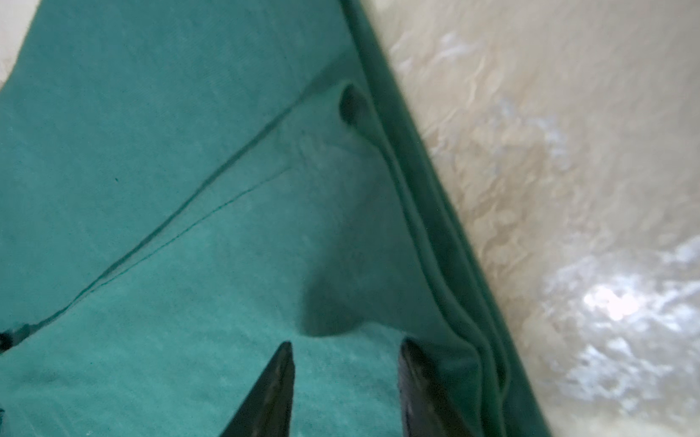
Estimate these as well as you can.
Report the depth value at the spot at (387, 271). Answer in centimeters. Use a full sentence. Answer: Seen from the camera, the spot at (387, 271) lies at a depth of 9 centimeters.
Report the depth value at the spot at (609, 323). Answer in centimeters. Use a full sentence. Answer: Seen from the camera, the spot at (609, 323) lies at a depth of 7 centimeters.
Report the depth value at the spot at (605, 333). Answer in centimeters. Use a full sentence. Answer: Seen from the camera, the spot at (605, 333) lies at a depth of 7 centimeters.
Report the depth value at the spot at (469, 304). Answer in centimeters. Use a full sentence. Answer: Seen from the camera, the spot at (469, 304) lies at a depth of 8 centimeters.
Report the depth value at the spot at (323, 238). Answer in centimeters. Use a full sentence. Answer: Seen from the camera, the spot at (323, 238) lies at a depth of 9 centimeters.
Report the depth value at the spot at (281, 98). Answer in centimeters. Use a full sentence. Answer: Seen from the camera, the spot at (281, 98) lies at a depth of 8 centimeters.
